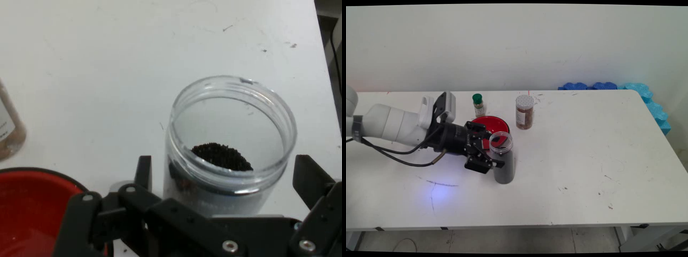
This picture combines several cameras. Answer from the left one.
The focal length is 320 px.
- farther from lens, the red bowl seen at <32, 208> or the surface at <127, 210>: the red bowl seen at <32, 208>
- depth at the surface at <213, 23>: 503 mm
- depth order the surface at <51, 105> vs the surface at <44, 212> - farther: the surface at <51, 105>
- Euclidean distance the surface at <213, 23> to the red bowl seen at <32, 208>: 370 mm
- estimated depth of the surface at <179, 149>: 153 mm
